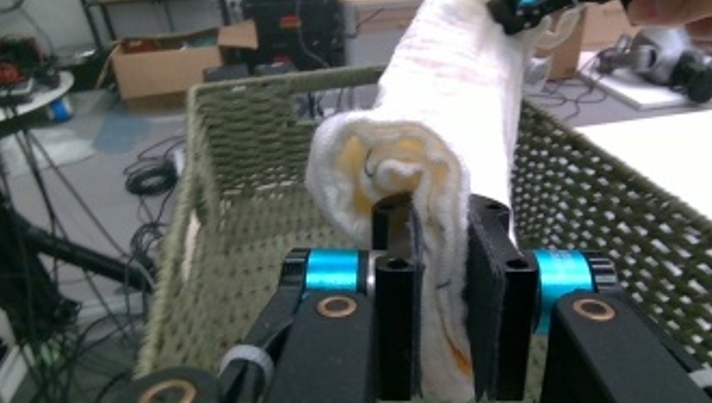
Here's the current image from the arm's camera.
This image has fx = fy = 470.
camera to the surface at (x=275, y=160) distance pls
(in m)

0.47m

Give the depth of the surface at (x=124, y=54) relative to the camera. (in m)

2.52m

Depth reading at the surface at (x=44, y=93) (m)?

2.50m

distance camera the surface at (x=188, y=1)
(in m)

2.87m

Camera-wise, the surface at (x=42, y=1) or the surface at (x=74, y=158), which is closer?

The surface at (x=74, y=158)

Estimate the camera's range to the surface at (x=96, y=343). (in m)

1.26m

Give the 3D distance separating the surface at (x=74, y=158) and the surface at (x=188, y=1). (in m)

1.27m

